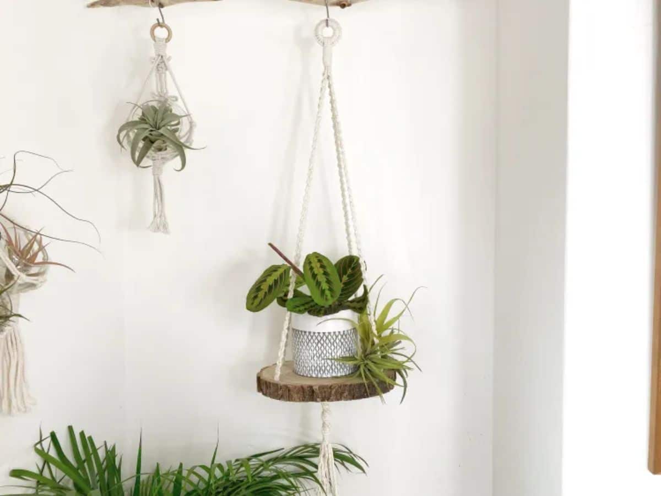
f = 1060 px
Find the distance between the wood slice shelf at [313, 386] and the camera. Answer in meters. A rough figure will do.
roughly 1.72 m
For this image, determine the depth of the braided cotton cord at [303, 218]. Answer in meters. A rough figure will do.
roughly 1.81 m
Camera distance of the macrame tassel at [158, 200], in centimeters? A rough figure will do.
roughly 185 cm
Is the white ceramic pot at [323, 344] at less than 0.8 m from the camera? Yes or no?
no
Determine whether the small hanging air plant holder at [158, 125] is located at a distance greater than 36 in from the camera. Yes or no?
yes
